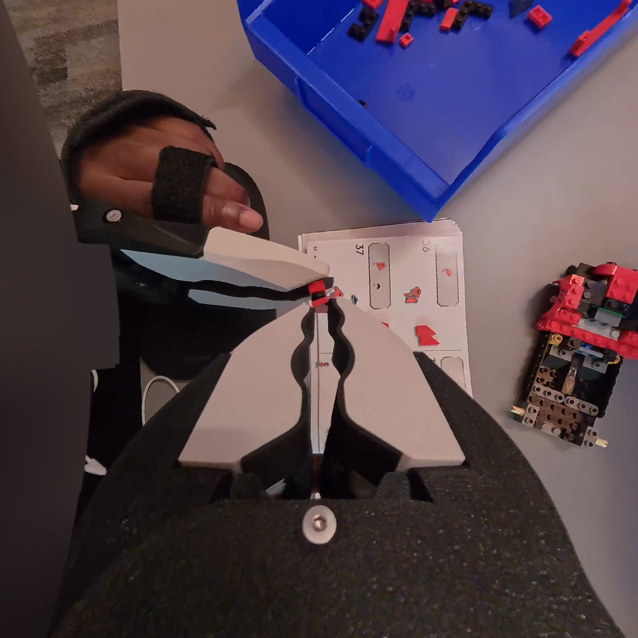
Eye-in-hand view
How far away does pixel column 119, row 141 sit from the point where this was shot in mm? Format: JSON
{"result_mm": 147}
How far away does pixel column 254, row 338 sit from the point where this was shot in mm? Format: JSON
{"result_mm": 101}
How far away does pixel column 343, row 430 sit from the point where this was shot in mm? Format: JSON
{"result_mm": 70}
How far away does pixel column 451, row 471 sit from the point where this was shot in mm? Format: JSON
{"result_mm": 60}
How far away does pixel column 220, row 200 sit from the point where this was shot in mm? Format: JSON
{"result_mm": 142}
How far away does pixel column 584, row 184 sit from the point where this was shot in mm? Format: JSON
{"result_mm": 226}
